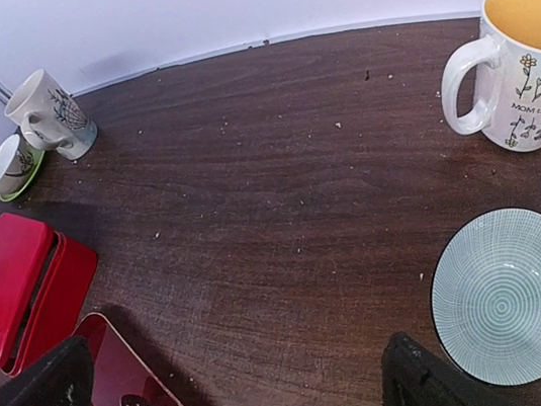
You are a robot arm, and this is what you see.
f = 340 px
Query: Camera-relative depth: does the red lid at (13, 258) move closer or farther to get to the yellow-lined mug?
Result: Closer.
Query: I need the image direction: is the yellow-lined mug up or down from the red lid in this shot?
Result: Up.
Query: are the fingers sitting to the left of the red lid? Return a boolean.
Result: False
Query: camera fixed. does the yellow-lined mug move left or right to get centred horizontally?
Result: Left.
